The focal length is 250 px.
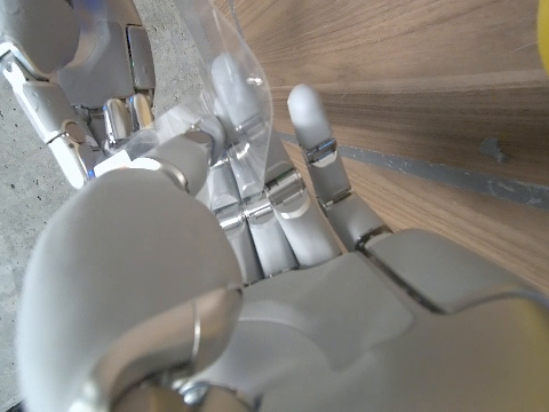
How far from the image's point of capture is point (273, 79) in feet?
1.507

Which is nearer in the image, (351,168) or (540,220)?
(540,220)

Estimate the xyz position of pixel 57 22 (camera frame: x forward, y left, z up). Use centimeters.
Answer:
(14.6, 13.3, 10.4)

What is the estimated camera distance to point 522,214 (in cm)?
21.9

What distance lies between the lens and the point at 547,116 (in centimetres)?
18.1

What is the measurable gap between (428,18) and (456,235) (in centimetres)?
18.6

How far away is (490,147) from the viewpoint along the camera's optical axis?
0.707 ft

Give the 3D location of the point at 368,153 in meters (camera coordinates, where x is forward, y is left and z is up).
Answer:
(0.337, -0.117, 0.060)

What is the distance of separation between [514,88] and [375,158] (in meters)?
0.148

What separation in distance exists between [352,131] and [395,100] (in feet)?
0.253

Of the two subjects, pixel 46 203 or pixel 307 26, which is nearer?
pixel 307 26

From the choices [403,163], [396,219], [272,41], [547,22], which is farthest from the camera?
[272,41]

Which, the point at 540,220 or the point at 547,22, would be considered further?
the point at 540,220

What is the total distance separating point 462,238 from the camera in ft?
0.909

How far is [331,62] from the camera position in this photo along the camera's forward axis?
0.319 metres

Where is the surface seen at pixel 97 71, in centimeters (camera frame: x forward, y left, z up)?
(18.9, 13.9, 9.7)

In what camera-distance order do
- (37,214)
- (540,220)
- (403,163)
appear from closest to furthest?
(540,220), (403,163), (37,214)

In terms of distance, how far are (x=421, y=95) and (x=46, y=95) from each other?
0.283 meters

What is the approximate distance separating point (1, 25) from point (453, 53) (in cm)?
28.7

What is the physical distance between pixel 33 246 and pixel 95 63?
697 mm

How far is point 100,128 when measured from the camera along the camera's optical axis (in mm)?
197

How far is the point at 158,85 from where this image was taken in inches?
25.26

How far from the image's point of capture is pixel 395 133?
287mm
